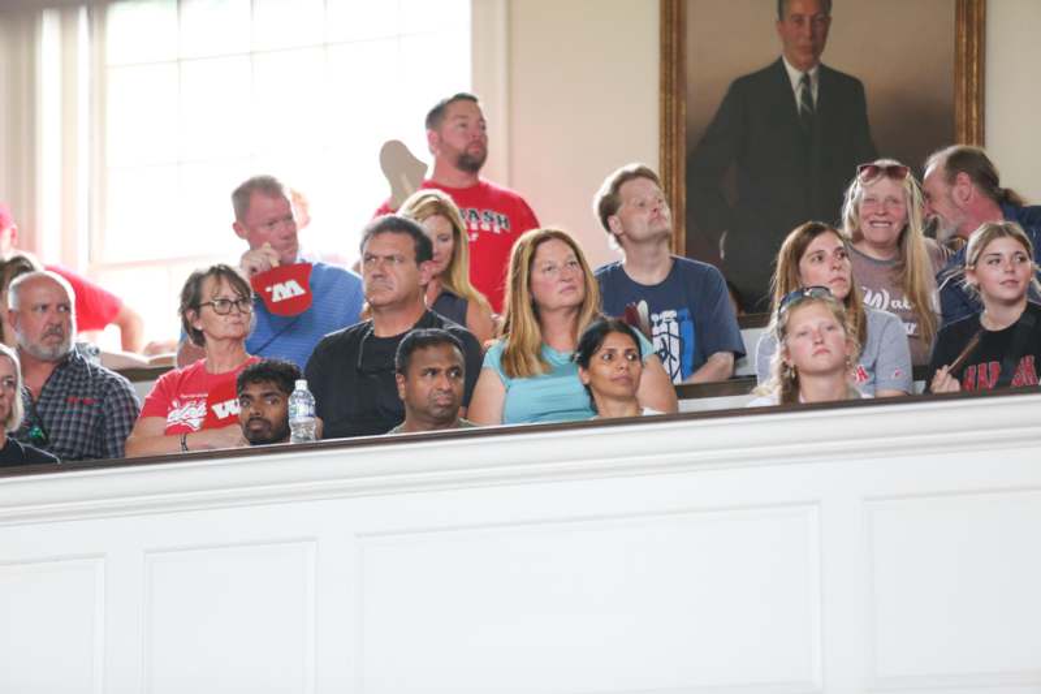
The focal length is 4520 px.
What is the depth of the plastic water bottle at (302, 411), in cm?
1204.4
